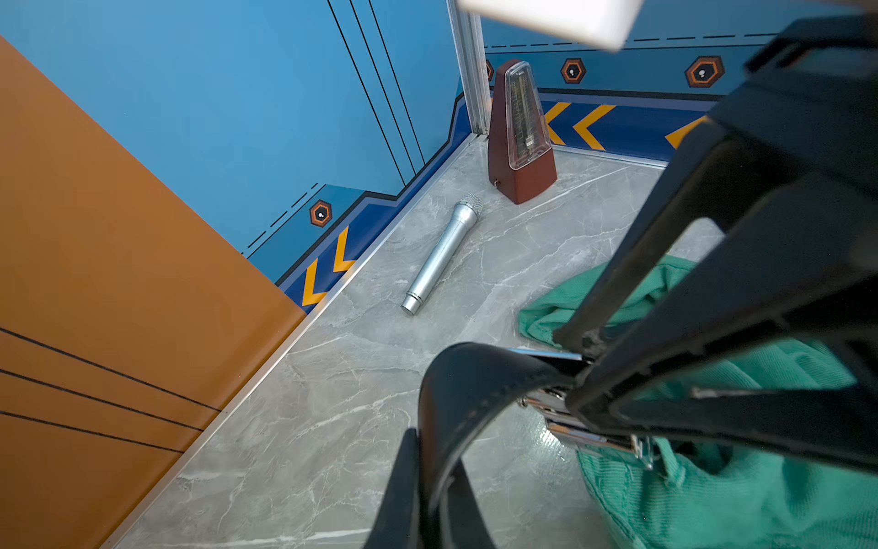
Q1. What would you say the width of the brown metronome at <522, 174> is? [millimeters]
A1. The span of the brown metronome at <522, 174> from edge to edge is 96 mm.

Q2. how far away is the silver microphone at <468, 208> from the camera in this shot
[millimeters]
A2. The distance between the lens and the silver microphone at <468, 208> is 543 mm.

